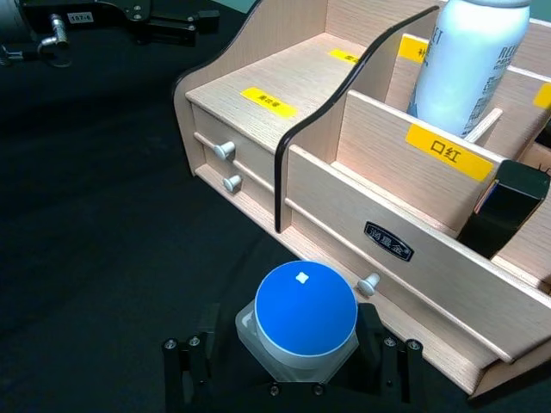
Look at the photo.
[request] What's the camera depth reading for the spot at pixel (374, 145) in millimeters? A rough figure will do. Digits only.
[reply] 230
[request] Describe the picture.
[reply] A wooden desktop organizer with small drawers and yellow labels stands on black cloth, holding a pale blue can and a black item, with a blue-topped container near the gripper in front and part of another robot arm at the top left.
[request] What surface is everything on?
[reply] Everything is on a table covered with a black cloth.
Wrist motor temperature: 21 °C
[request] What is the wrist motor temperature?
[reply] 21 °C
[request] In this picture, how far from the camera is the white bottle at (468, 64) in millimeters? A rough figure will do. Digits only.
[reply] 177
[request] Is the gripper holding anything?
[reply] A container with a round blue top sits between the gripper's jaws, though it isn't clear whether they are gripping it.
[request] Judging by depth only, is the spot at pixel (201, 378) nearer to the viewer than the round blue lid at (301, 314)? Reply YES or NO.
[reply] YES
